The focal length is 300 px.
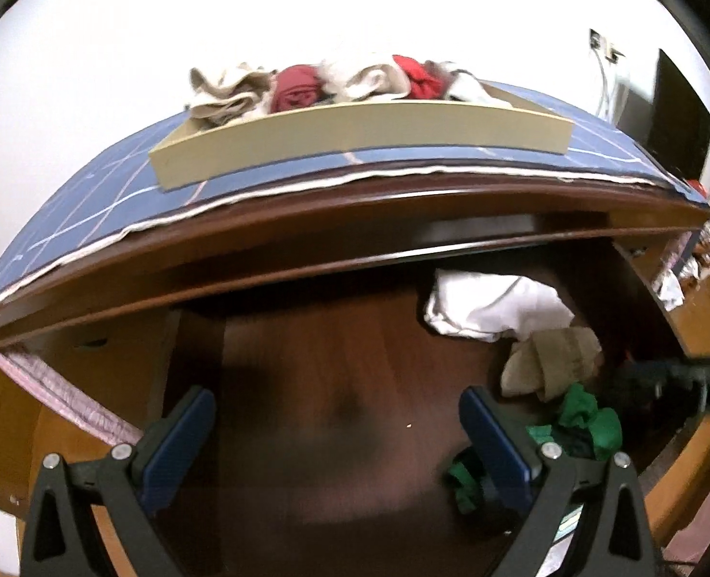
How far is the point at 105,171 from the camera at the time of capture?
0.240 metres

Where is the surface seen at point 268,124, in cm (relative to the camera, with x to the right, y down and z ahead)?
(-4.4, -8.8, 13.5)

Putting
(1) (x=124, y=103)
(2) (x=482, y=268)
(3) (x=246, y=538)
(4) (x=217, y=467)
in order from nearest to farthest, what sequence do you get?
1. (3) (x=246, y=538)
2. (4) (x=217, y=467)
3. (2) (x=482, y=268)
4. (1) (x=124, y=103)

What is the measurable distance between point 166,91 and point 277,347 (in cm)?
61.1

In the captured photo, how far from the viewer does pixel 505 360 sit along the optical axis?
22.2cm

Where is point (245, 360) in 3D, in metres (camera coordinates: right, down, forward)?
(-0.091, 0.059, 0.227)

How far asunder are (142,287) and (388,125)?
0.163 metres

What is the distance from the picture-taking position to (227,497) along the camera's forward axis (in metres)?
0.151

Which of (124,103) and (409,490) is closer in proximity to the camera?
(409,490)

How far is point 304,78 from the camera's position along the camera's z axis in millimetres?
202

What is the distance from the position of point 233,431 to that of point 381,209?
182 mm

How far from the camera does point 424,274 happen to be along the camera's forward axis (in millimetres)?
289

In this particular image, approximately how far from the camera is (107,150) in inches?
14.08

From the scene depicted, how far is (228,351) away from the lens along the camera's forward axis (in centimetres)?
23.3

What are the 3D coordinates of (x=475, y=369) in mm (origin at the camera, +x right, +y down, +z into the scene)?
(98, 64, 218)

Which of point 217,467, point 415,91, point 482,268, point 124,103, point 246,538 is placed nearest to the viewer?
point 246,538

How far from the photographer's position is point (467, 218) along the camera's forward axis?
0.144 metres

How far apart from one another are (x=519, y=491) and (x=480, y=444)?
0.098 feet

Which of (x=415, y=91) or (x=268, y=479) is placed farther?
(x=415, y=91)

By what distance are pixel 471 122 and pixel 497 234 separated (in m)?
0.070

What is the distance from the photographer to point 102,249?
119 mm

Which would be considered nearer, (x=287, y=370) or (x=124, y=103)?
(x=287, y=370)

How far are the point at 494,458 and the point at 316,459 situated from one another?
5.22 inches
